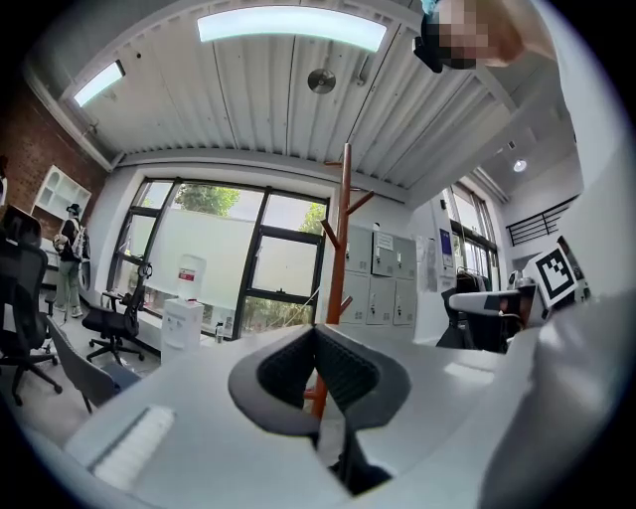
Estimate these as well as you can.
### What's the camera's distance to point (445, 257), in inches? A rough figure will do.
87 in

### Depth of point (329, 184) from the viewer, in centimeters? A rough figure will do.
206 cm

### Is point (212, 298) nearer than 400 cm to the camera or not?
Yes

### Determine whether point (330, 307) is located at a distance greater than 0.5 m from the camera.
No

